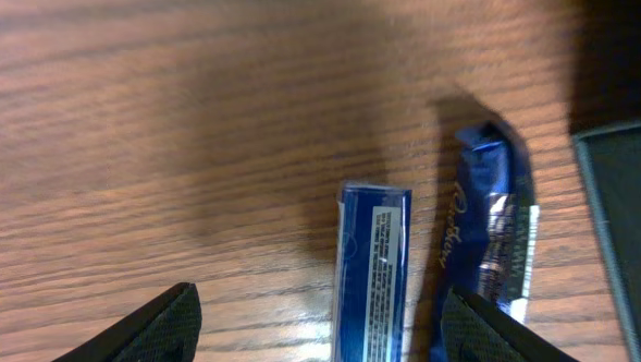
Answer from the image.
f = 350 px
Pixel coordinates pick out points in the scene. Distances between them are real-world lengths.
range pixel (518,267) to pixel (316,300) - 8cm.
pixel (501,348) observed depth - 6cm.
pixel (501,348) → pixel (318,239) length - 9cm.
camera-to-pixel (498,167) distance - 11cm.
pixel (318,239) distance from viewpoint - 15cm.
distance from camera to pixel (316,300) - 15cm.
